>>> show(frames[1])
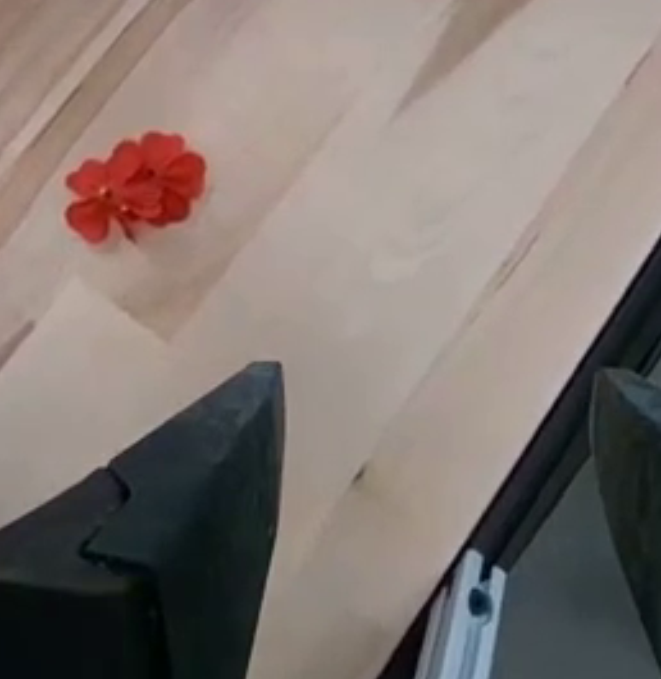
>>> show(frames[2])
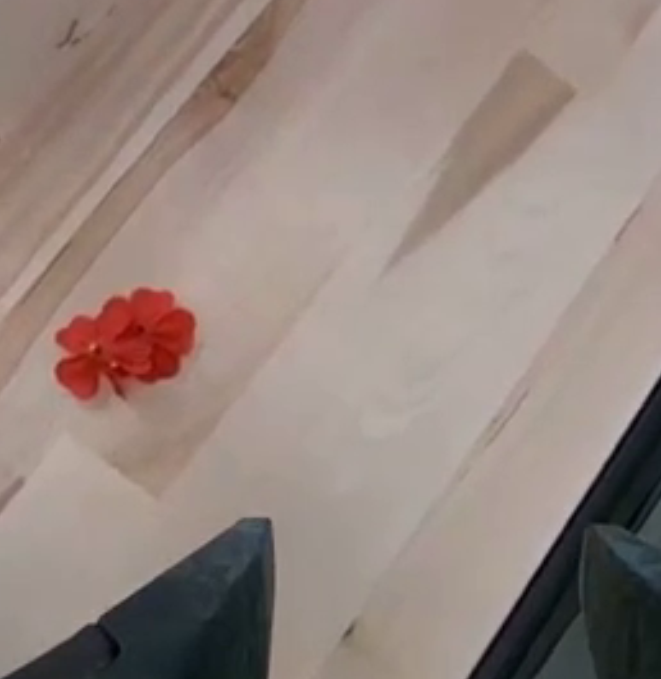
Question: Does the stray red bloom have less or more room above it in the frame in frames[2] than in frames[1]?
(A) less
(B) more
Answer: B

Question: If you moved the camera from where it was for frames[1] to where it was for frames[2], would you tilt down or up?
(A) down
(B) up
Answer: B

